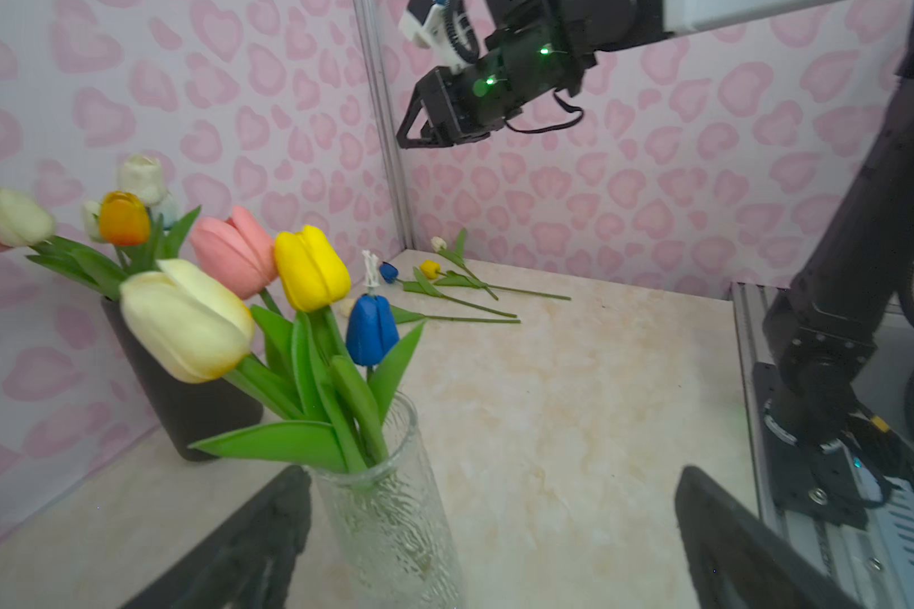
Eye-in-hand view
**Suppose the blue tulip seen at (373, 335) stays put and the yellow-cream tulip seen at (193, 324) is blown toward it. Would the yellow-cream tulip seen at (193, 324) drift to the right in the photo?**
yes

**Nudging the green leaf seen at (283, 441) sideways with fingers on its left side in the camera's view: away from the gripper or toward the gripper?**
toward the gripper

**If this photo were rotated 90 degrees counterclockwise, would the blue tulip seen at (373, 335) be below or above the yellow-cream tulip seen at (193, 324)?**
above

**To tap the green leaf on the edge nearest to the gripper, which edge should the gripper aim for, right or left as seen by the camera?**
right

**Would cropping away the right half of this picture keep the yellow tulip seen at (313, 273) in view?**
yes

